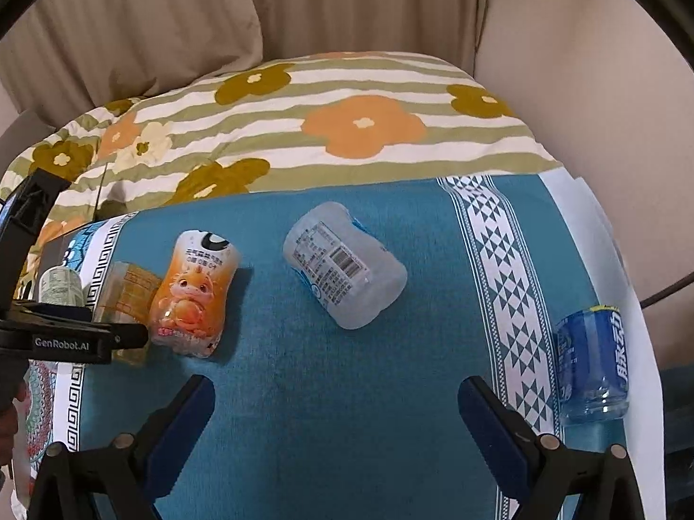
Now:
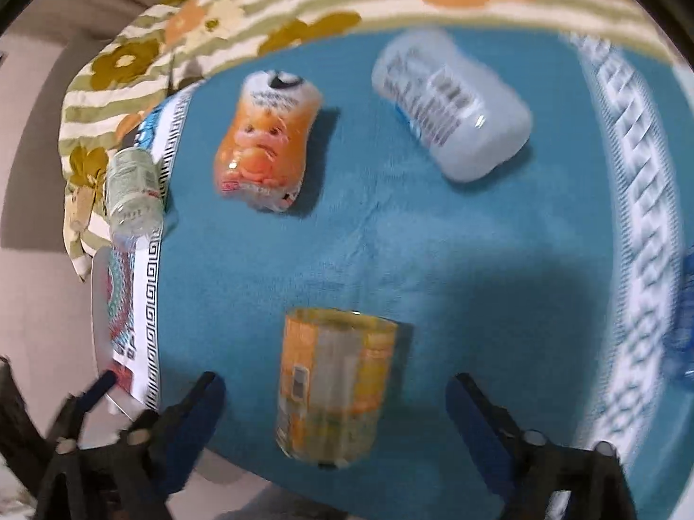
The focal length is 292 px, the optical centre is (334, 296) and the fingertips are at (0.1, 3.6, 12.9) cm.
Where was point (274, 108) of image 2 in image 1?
[203, 266]
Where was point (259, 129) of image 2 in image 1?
[191, 284]
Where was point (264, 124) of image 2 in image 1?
[195, 280]
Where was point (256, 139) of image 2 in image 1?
[188, 292]
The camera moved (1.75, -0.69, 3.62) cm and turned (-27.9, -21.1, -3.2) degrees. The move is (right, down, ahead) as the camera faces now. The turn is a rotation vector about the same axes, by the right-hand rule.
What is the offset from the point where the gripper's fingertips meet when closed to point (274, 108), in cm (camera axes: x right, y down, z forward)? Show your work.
In image 1: (203, 266)
Lens distortion: significant, but it mostly cancels in the depth
Corrected for the turn = (203, 266) rotated by (27.9, 21.1, 3.2) degrees = (314, 106)
Shift in x = 314 - 274 = 40 px
Pixels from centre = 314 - 334 = -20 px
Depth = (focal length * move right - pixels from centre * move ahead) / shift = (292 * 1.75 - (-20) * 3.62) / 40 = (511 - (-72.4)) / 40 = 583.4 / 40 = 14.6 cm
Right of the camera ≈ -3.6 cm
Down from the camera ≈ -11.3 cm
From the fingertips = (right, down, depth) - fingertips = (-3.6, -11.3, 14.6) - (0.1, 3.6, 12.9) = (-3.7, -14.9, 1.7) cm
Between the fingers? no
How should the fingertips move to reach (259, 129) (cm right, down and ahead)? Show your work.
In image 1: (191, 284)
Lens distortion: too large to triangulate
Depth by eye ≈ 14.6 cm
Right of the camera ≈ -4.3 cm
Down from the camera ≈ -9.8 cm
From the fingertips = (right, down, depth) - fingertips = (-4.3, -9.8, 14.6) - (0.1, 3.6, 12.9) = (-4.4, -13.4, 1.7) cm
Between the fingers? no
